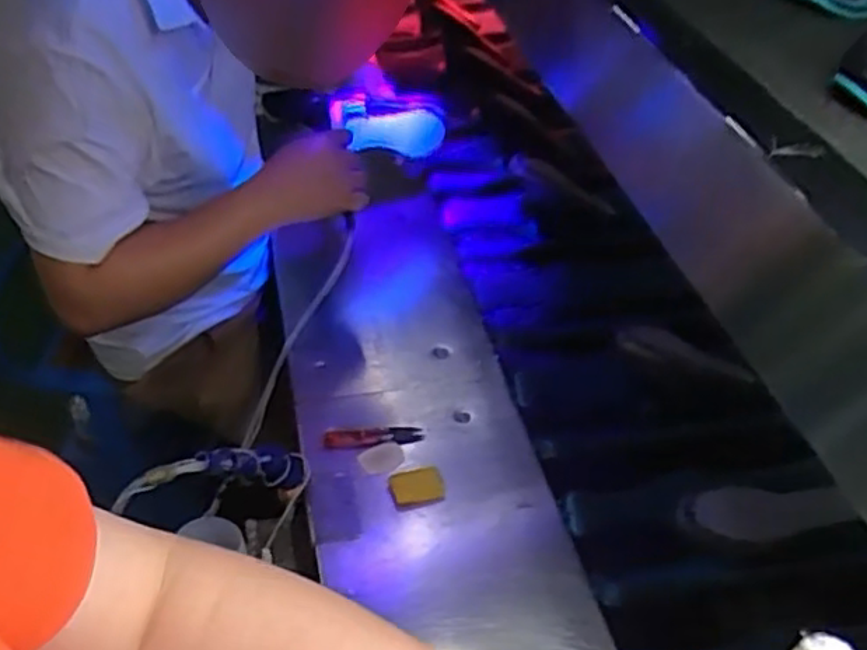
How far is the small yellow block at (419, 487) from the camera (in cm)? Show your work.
Opposite edges: (390, 493), (443, 480)
Physical span across the line of sight: about 5.4 cm
Apparent span = sqrt((443 - 390)^2 + (493 - 480)^2) = 55 px
Focal length: about 820 px
Distance from the camera = focal length * physical span / apparent span = 820 * 5.4 / 55 = 80.5 cm
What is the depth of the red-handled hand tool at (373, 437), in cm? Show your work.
Opposite edges: (322, 440), (424, 435)
Physical span across the line of sight: about 10.8 cm
Apparent span = sqrt((424 - 322)^2 + (440 - 435)^2) = 102 px
Distance from the camera = focal length * physical span / apparent span = 820 * 10.8 / 102 = 86.8 cm
